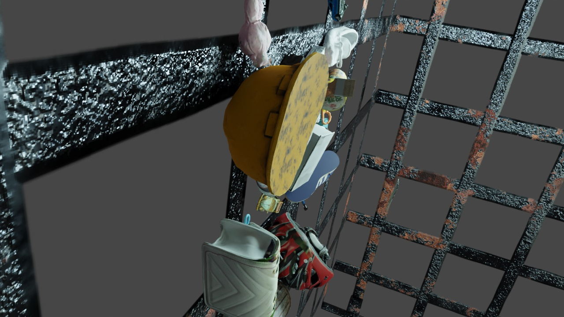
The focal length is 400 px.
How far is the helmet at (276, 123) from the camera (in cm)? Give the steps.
Edge pixels: (320, 53), (270, 193)
True size parallel to the image plane ≈ 25.1 cm
Size in pixels = √((320 − 270)² + (193 − 53)²) = 149 px
Depth = focal length × true size / size in pixels = 400 × 25.1 / 149 = 67.4 cm
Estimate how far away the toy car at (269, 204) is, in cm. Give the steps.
Edge pixels: (258, 201), (281, 207)
True size parallel to the image plane ≈ 5.9 cm
Size in pixels = √((281 − 258)² + (207 − 201)²) = 24 px
Depth = focal length × true size / size in pixels = 400 × 5.9 / 24 = 98.3 cm
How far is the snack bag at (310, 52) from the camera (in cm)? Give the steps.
Edge pixels: (315, 45), (318, 123)
True size parallel to the image plane ≈ 21.2 cm
Size in pixels = √((318 − 315)² + (123 − 45)²) = 78 px
Depth = focal length × true size / size in pixels = 400 × 21.2 / 78 = 108.7 cm
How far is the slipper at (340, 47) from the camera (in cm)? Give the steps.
Edge pixels: (340, 26), (340, 68)
True size parallel to the image plane ≈ 12.4 cm
Size in pixels = 68 − 26 = 42 px
Depth = focal length × true size / size in pixels = 400 × 12.4 / 42 = 118.1 cm
